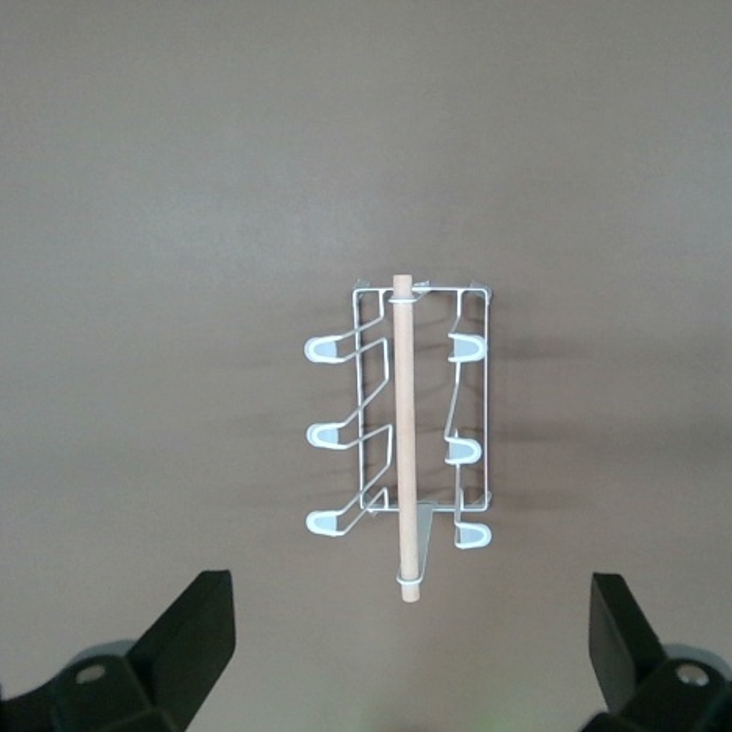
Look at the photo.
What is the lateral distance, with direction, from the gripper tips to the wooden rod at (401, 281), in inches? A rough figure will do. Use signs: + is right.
-1
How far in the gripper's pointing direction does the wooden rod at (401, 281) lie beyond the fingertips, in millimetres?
272
